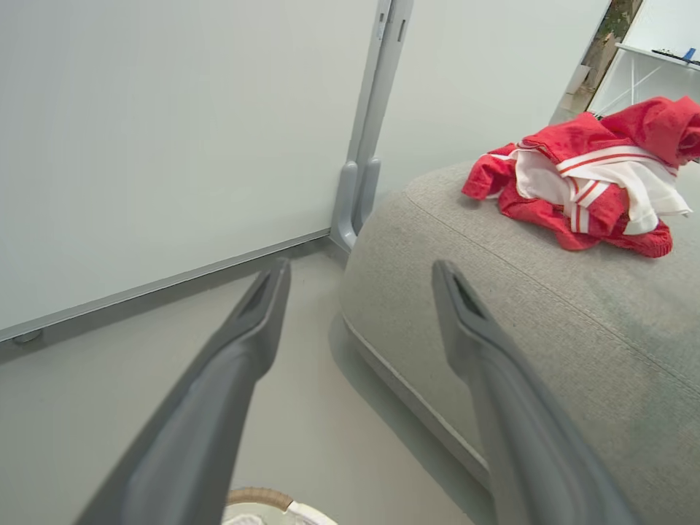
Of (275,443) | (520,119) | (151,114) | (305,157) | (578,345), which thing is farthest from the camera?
(520,119)

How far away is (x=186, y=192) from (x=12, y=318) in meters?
0.273

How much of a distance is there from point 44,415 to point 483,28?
102.6 cm

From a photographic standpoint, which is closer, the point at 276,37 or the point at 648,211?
the point at 648,211

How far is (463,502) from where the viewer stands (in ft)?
1.574

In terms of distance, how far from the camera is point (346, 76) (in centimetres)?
58.6

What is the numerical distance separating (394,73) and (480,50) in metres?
0.277

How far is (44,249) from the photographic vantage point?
426 millimetres

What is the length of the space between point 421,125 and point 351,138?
211 millimetres

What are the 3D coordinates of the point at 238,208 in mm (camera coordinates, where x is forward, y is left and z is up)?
(595, 185, 92)

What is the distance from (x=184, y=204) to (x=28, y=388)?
1.073 ft

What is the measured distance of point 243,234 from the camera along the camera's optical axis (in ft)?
2.082

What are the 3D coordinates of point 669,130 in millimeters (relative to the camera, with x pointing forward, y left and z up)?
(323, -306, 126)

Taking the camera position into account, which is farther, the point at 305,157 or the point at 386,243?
the point at 305,157

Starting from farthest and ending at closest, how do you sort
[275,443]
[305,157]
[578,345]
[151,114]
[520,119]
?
[520,119], [305,157], [275,443], [151,114], [578,345]

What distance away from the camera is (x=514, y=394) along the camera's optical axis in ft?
0.216

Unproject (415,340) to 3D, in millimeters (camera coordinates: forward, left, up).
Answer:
(433, -80, -94)

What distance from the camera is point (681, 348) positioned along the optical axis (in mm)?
291

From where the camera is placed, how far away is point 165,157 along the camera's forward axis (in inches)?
18.24

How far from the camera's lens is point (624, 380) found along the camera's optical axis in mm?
295

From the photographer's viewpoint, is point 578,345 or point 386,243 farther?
point 386,243

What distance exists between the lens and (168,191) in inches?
19.43

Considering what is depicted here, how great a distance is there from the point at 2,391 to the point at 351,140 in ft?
2.182
